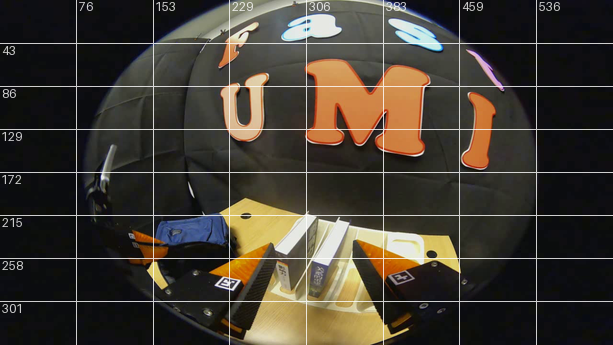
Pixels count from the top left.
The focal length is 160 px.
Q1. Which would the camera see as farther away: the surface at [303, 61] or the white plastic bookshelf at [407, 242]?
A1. The surface at [303, 61]

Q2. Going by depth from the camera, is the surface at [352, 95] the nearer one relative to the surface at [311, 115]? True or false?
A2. True

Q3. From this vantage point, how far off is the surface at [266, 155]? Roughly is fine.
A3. 58 centimetres

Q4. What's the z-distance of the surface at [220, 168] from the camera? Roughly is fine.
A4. 73 centimetres

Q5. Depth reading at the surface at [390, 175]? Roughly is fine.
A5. 43 centimetres

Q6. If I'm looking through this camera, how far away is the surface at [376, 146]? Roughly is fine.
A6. 40 centimetres

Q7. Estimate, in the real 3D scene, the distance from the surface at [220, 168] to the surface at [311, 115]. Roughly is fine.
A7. 58 centimetres

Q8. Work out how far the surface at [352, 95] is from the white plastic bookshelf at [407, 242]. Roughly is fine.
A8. 46 centimetres

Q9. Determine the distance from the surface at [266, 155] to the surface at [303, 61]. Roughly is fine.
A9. 42 centimetres

